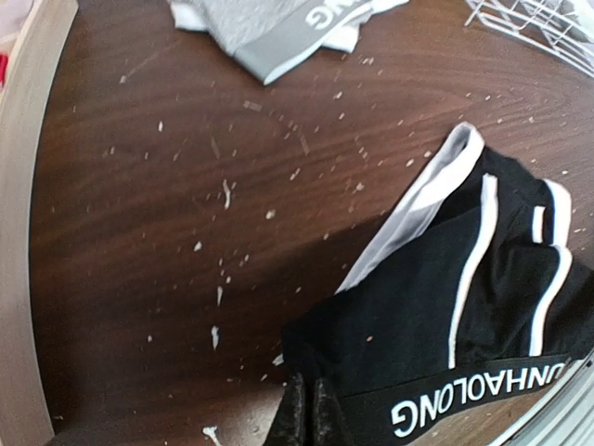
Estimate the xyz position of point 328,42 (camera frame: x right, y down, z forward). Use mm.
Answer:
(17, -143, 206)

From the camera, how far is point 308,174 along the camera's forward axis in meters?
0.188

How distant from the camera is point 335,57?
21.6 cm

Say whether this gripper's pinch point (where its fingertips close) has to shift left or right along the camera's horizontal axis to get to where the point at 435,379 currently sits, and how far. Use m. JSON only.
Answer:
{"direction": "right", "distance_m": 0.079}

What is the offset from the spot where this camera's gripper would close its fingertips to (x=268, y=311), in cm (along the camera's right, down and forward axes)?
(-2.1, -0.9, 7.2)

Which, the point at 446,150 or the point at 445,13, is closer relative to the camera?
the point at 446,150

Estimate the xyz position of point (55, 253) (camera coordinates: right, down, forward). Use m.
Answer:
(-0.149, 0.013, 0.144)

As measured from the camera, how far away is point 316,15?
197 mm

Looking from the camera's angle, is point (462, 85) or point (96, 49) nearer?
point (96, 49)

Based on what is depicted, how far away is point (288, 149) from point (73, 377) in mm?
190

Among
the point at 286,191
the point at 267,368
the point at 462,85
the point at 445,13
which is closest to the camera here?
the point at 267,368

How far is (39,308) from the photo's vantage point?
0.135 m

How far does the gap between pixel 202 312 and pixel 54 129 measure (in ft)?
0.533

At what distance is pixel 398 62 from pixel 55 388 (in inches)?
13.42

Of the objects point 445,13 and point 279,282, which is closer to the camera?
point 279,282

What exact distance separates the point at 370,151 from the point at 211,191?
0.349 ft

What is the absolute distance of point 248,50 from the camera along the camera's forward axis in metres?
0.187

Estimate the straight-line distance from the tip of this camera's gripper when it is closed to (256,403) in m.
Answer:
0.077

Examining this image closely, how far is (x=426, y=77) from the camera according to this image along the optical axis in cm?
23.2

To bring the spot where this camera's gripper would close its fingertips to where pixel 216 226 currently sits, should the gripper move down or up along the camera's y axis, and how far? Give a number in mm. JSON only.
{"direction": "up", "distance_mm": 55}

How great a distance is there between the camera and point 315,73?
20.7cm

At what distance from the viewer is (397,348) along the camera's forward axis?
0.163 m

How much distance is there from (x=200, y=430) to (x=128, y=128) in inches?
7.31

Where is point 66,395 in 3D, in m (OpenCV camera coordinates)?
(-0.139, 0.095, 0.127)

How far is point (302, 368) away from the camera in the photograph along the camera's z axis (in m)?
0.156

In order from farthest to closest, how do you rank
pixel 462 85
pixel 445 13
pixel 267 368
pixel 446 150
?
pixel 445 13 > pixel 462 85 > pixel 446 150 > pixel 267 368

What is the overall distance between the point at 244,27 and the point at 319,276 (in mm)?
179
